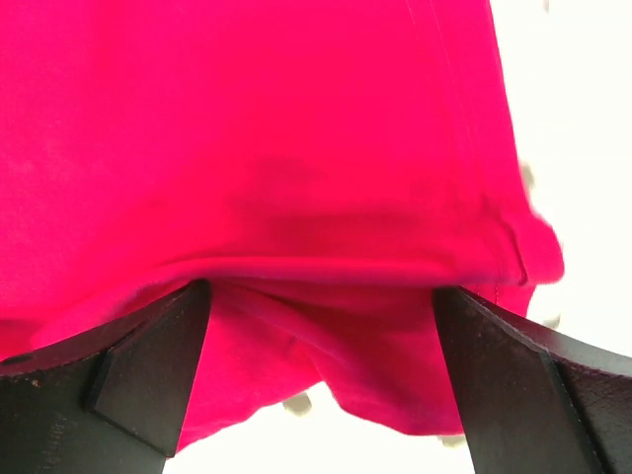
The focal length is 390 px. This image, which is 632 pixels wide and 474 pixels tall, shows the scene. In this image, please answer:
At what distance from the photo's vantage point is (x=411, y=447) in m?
0.188

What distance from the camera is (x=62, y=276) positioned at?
19.8 centimetres

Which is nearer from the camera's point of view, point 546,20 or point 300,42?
point 546,20

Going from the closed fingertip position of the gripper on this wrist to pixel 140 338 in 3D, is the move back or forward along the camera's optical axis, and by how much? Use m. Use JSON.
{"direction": "back", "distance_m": 0.056}

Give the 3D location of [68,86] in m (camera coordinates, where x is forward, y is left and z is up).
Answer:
(0.172, 0.114, 0.070)

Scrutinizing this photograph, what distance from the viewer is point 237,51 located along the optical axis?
167 mm

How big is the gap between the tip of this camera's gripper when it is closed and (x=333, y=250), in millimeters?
46

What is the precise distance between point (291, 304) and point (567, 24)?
6.31 inches

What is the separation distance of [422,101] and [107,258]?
0.561 feet

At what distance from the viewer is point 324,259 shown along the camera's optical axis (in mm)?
194

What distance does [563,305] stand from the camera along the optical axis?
155mm

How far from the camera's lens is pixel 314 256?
7.67 inches

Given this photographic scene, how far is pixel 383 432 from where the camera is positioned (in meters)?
0.183

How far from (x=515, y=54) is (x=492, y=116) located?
5.3 cm

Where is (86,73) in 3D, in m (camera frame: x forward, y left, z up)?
(0.170, 0.106, 0.075)

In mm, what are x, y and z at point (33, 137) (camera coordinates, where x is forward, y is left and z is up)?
(176, 134, 48)

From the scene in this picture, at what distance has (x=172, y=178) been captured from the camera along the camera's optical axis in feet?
0.607

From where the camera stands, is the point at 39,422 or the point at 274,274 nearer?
the point at 39,422

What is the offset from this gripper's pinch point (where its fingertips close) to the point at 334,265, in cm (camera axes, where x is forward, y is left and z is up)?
(4.3, -0.6, 0.7)

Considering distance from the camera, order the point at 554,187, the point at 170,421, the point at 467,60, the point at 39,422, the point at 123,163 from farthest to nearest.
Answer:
the point at 123,163 → the point at 467,60 → the point at 554,187 → the point at 170,421 → the point at 39,422

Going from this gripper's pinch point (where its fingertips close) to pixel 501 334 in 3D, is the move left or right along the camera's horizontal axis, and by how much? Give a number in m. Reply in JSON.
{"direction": "right", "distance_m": 0.044}

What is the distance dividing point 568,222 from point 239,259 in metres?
0.143

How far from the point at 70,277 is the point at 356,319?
15.0 centimetres

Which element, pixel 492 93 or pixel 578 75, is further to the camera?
pixel 492 93

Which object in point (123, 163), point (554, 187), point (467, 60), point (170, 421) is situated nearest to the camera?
point (170, 421)

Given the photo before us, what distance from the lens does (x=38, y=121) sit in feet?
0.573

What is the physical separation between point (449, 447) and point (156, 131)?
20.5cm
